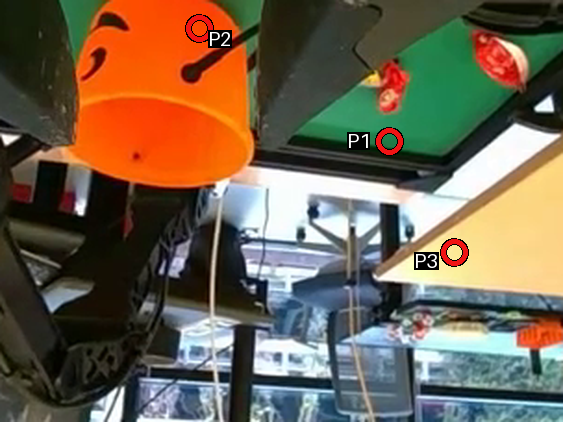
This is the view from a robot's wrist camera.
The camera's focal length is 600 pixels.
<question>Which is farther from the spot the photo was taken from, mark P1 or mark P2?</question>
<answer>Mark P1.</answer>
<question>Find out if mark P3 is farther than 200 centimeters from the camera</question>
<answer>No.</answer>
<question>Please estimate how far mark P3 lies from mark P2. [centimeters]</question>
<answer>79 centimeters.</answer>
